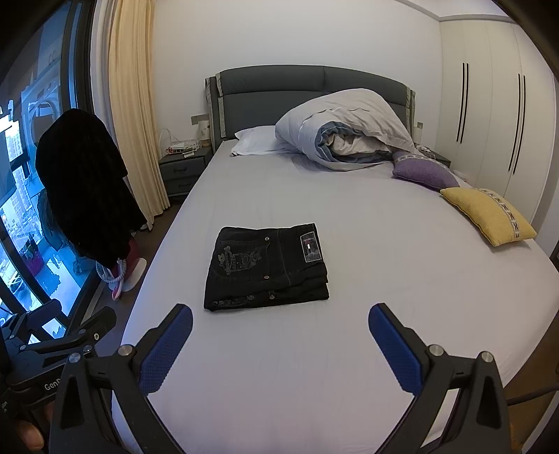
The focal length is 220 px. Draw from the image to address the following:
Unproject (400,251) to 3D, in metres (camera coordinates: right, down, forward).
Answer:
(0.341, 0.025, 0.533)

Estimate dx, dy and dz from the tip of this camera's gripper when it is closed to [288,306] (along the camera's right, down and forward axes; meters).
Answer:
(0.019, 0.093, 0.297)

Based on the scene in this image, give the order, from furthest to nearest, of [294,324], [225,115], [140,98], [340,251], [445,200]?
[225,115]
[140,98]
[445,200]
[340,251]
[294,324]

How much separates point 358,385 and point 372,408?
5.2 cm

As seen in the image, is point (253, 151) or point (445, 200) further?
point (253, 151)

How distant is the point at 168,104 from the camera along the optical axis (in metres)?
1.67

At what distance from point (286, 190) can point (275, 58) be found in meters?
1.71

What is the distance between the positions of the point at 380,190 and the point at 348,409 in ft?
2.73

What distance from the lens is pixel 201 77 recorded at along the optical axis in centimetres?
155.9

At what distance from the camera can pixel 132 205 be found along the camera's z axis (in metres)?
1.06

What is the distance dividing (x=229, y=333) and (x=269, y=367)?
104 millimetres

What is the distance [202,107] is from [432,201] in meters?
2.12

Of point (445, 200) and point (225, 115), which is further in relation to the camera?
point (225, 115)

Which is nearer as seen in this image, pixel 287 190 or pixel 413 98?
pixel 287 190

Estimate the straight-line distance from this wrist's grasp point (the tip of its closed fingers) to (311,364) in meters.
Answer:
0.27

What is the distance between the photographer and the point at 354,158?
1.07m

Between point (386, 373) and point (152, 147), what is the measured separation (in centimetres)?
220.6

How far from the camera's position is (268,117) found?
5.960 ft

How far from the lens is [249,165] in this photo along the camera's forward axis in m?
1.14

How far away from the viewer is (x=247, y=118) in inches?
71.13

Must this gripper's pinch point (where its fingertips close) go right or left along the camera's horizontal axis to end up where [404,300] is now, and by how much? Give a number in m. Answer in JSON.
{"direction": "right", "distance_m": 0.275}

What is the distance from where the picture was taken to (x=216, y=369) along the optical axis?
0.32 metres

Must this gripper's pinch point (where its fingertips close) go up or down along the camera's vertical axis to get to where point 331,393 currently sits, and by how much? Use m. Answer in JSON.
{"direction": "down", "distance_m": 0.207}

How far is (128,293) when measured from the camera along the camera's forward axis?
3.775 feet

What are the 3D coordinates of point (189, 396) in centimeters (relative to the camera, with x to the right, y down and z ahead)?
(-15.0, 26.0, 27.3)

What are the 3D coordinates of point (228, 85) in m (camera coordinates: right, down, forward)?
(-0.466, -1.475, 1.600)

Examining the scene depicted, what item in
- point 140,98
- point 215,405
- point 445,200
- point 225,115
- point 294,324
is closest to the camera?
point 215,405
